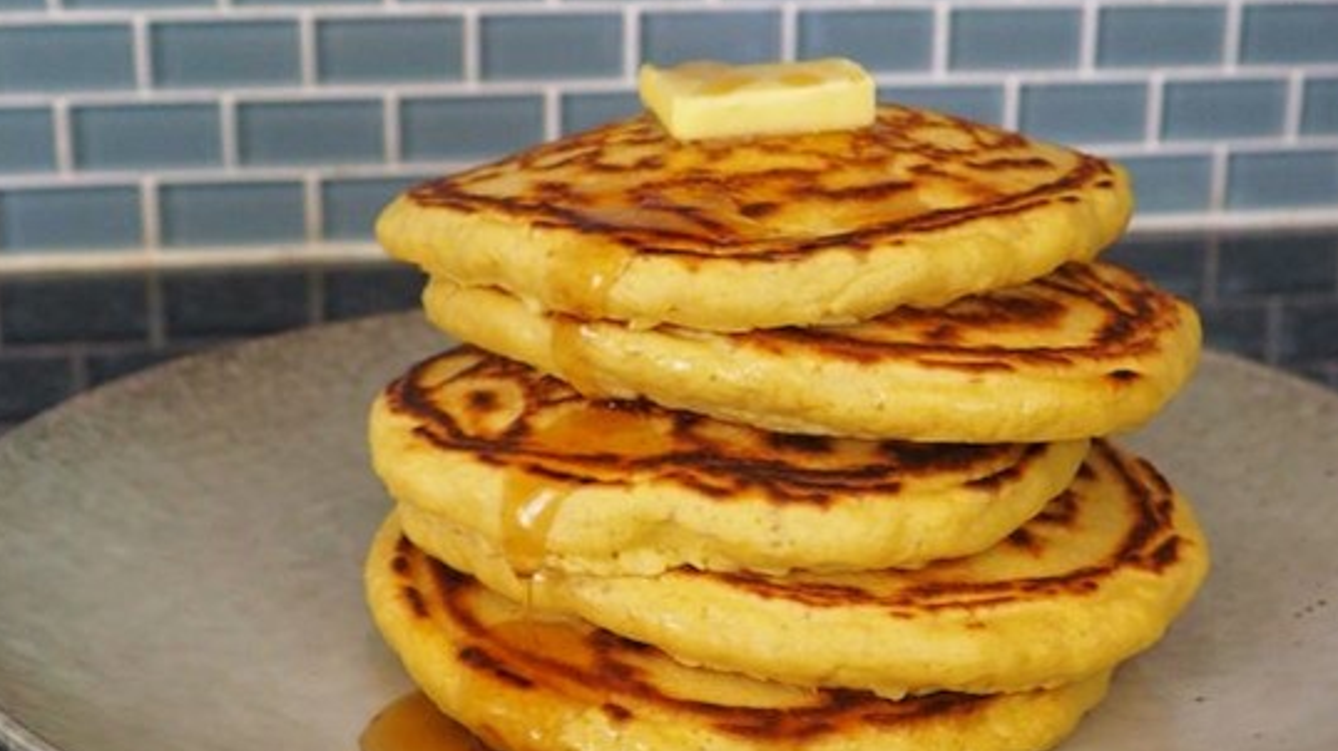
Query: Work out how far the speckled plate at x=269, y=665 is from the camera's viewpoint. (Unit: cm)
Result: 45.9 centimetres
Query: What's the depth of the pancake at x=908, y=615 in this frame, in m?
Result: 0.423 metres
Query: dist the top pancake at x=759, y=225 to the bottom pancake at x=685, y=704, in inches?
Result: 3.0 inches
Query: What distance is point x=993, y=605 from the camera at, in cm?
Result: 42.7 centimetres
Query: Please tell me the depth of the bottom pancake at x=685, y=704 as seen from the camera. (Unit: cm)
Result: 42.2 centimetres
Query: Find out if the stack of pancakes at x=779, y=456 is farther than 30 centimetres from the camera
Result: yes
